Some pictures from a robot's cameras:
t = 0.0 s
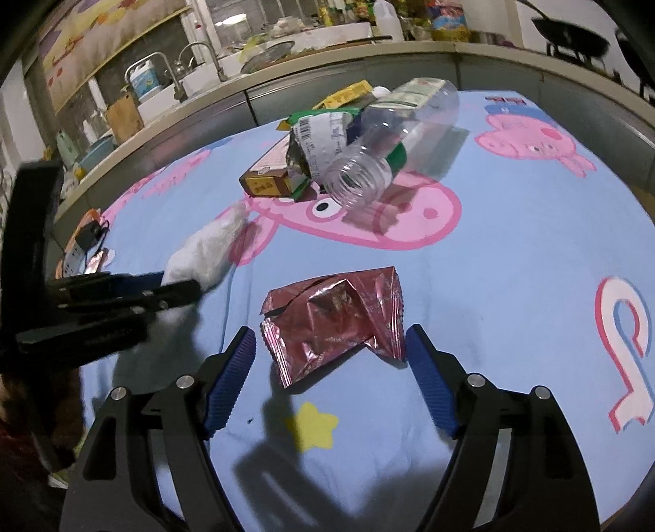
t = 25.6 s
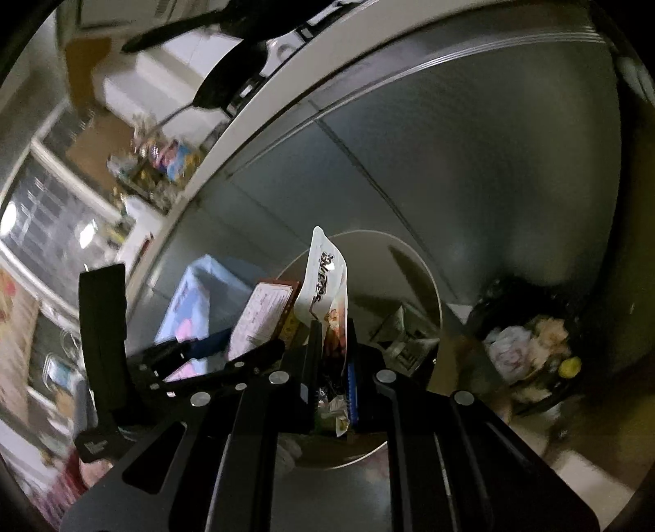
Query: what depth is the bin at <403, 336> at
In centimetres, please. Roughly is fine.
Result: 18 centimetres.
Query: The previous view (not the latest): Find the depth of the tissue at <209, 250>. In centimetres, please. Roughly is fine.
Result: 17 centimetres.
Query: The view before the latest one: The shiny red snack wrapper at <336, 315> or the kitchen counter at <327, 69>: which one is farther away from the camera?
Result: The kitchen counter.
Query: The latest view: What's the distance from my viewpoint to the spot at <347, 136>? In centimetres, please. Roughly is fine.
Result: 30 centimetres.
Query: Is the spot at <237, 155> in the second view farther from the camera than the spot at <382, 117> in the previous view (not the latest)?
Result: Yes.
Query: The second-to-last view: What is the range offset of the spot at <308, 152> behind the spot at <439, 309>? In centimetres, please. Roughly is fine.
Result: 7 centimetres.
